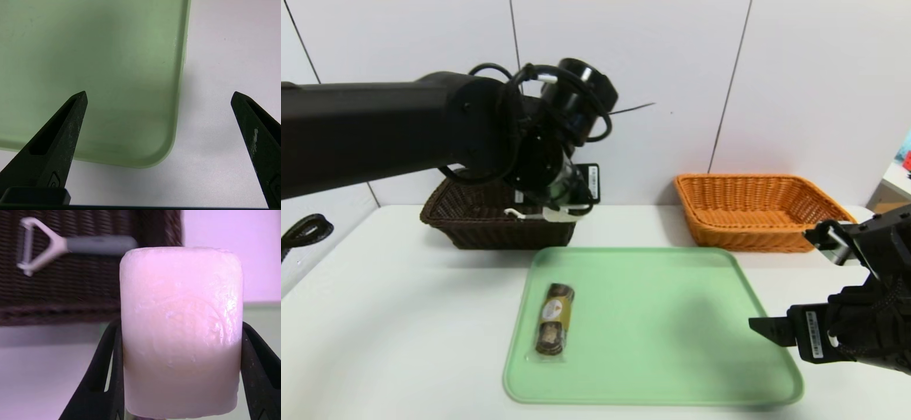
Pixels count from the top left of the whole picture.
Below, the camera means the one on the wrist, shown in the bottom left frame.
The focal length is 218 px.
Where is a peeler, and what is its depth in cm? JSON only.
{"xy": [59, 244], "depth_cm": 26.3}
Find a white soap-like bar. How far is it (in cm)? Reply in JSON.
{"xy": [180, 331], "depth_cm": 11.1}
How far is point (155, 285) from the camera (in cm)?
11.0
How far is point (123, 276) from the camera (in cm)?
11.5
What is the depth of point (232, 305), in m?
0.112
